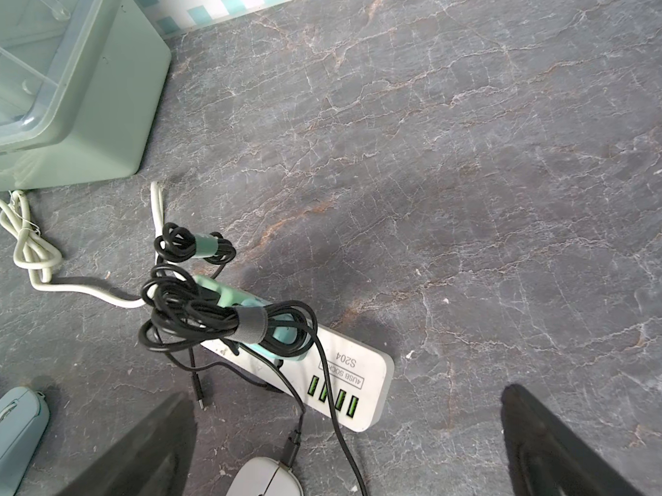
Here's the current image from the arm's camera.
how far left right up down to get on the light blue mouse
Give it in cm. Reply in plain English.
Shift 32.3 cm to the left and 21.6 cm down.

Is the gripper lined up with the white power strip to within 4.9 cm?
Nope.

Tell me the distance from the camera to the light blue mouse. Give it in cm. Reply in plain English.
It's roughly 30.5 cm from the lens.

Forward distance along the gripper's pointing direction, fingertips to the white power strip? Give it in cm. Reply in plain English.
Around 10.4 cm forward.

